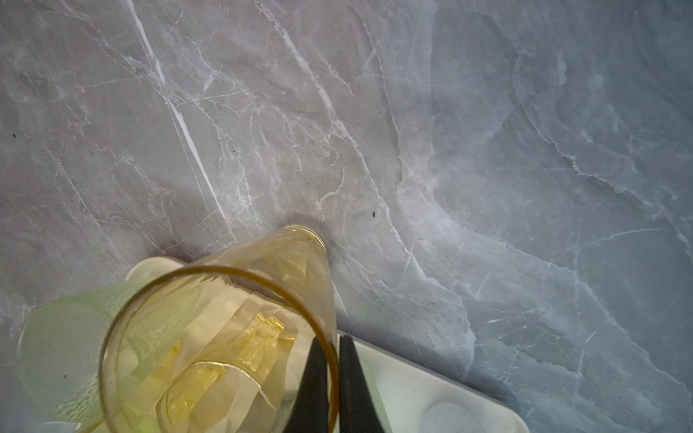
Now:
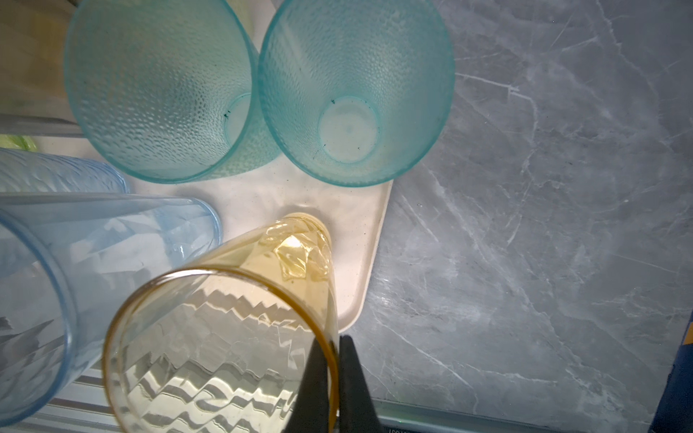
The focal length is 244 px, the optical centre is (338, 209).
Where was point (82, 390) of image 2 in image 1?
out of view
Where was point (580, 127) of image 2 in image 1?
out of view
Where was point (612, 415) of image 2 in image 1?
out of view
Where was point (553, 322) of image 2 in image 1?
out of view
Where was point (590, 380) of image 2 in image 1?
out of view
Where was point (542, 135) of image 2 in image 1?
out of view
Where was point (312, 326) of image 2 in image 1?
moved
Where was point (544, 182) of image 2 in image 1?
out of view
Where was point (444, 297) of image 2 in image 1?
out of view
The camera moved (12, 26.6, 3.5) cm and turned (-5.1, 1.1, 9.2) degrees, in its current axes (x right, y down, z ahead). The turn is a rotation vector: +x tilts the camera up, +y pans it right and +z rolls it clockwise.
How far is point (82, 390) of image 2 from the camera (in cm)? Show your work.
In image 1: out of view, so can't triangulate
Depth by eye ≈ 25.2 cm
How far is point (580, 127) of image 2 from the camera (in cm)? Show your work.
In image 1: out of view, so can't triangulate
Depth by eye ≈ 21.2 cm
